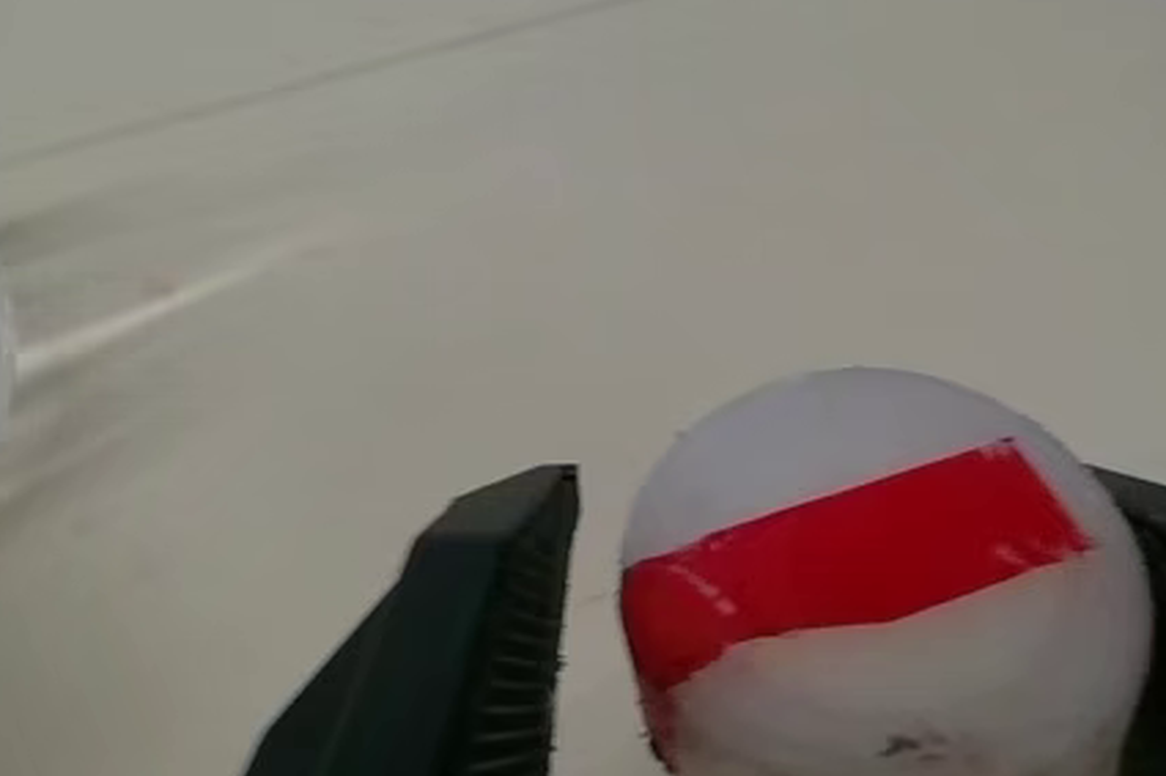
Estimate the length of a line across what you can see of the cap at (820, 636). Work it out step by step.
Actual size ≈ 3.5 cm
Opposite edges: (623, 622), (1146, 660)
Size in pixels = √((1146 - 623)² + (660 - 622)²) = 524 px
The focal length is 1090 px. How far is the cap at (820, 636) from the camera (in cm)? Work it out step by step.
Depth = focal length · actual size / size in pixels = 1090 · 3.5 / 524 = 7.3 cm
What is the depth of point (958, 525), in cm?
7.2
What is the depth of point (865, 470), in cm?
7.6
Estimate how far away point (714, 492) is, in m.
0.079
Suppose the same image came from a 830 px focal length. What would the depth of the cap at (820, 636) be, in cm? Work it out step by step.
Depth = focal length · actual size / size in pixels = 830 · 3.5 / 524 = 5.5 cm
